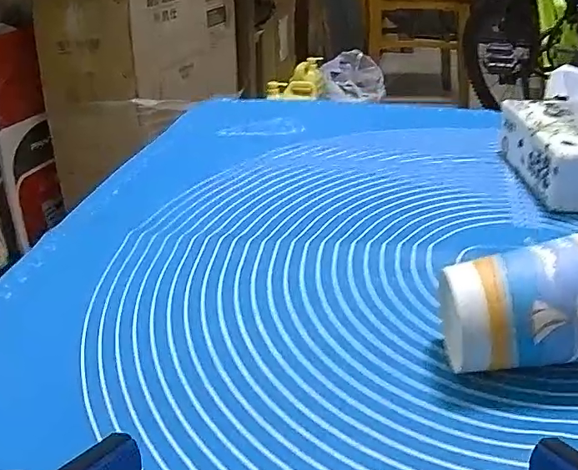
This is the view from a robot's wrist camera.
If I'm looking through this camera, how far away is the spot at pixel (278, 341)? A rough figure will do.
Roughly 30 centimetres.
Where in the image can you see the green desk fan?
Not visible.
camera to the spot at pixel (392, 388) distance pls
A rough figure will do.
Roughly 26 centimetres.
